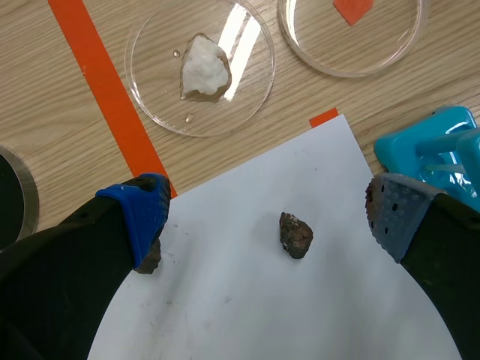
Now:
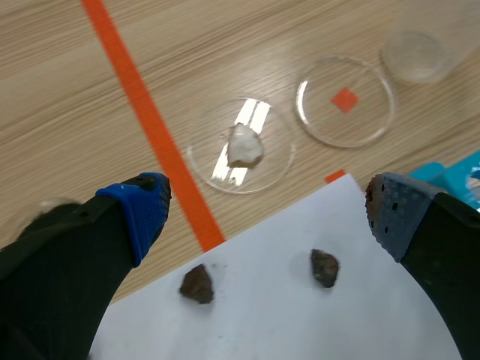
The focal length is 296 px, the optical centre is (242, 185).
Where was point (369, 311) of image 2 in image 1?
[341, 284]
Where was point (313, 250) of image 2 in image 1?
[283, 214]
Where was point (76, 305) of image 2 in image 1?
on the gripper
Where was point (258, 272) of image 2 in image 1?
[215, 235]
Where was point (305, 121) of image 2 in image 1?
[293, 35]
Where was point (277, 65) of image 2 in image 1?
out of view
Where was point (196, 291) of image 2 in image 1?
hidden
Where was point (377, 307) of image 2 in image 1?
[352, 280]
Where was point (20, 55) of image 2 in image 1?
out of view
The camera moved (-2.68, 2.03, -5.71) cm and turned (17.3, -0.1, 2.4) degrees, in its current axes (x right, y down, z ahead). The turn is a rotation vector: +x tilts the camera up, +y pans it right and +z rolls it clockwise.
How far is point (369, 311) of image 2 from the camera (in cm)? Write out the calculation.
Same point in image 1: (341, 284)
Lens distortion: small
Corrected for the turn = (341, 284) rotated by (-17.3, 0.1, -2.4) degrees = (365, 393)
Shift in y = 393 - 311 = 82 px
Pixels from centre = 393 - 185 = 208 px
Depth = (focal length × move down - pixels from centre × move ahead) / shift = (296 × 2.03 - 208 × (-5.71)) / 82 = (600.88 - (-1187.68)) / 82 = 1788.56 / 82 = 21.8 cm
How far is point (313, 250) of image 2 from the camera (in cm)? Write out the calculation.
Same point in image 1: (283, 214)
Lens distortion: small
Corrected for the turn = (283, 214) rotated by (-17.3, 0.1, -2.4) degrees = (290, 308)
Shift in y = 308 - 250 = 58 px
Pixels from centre = 308 - 185 = 123 px
Depth = (focal length × move down - pixels from centre × move ahead) / shift = (296 × 2.03 - 123 × (-5.71)) / 58 = (600.88 - (-702.33)) / 58 = 1303.21 / 58 = 22.5 cm
